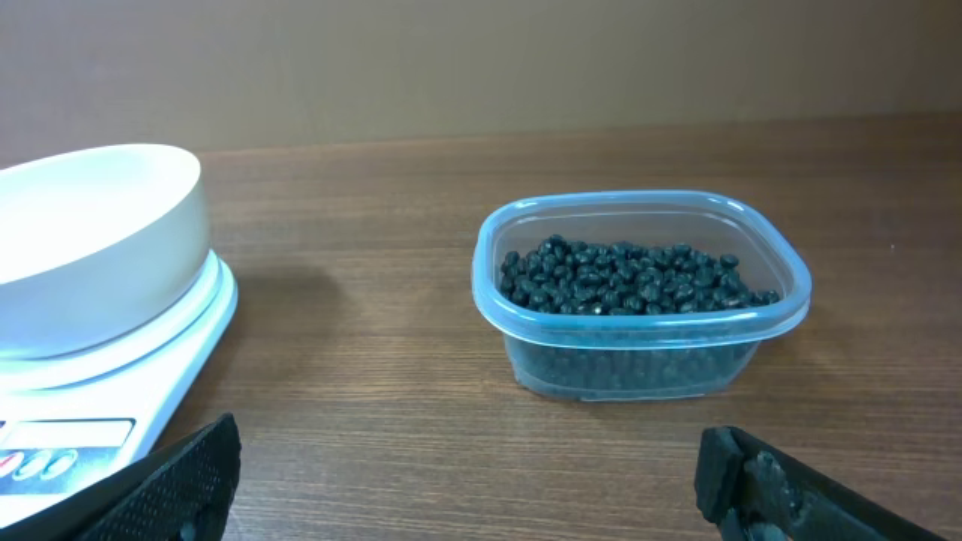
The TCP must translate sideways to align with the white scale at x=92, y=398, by 20.9 centimetres to the left.
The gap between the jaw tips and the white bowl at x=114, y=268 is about 23.8 centimetres.
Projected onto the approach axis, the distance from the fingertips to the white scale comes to 13.6 centimetres.
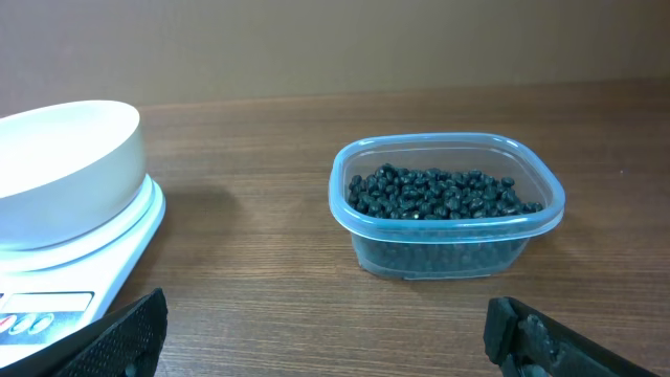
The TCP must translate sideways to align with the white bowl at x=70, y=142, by 26.9 centimetres to the left.
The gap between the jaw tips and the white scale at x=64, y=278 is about 26.9 centimetres.
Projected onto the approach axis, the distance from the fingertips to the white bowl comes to 25.8 centimetres.
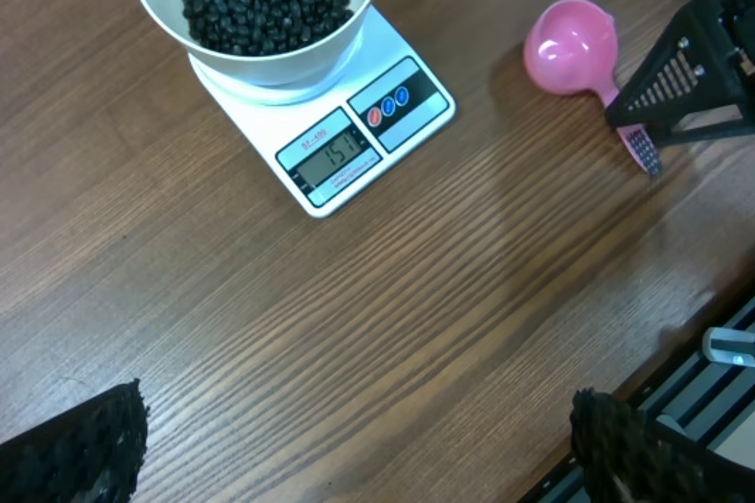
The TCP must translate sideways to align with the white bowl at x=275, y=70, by 6.2 centimetres to the left.
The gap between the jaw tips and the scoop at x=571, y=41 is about 37.7 centimetres.
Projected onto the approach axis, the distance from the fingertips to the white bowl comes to 25.1 centimetres.
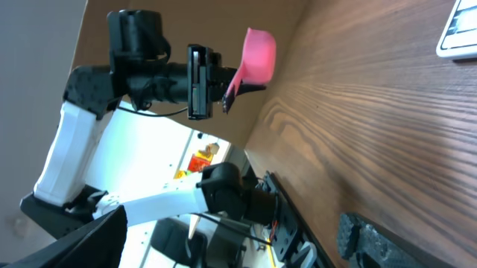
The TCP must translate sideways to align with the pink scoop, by 2.1 centimetres to the right.
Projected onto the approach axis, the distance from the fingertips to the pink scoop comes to 23.3 centimetres.
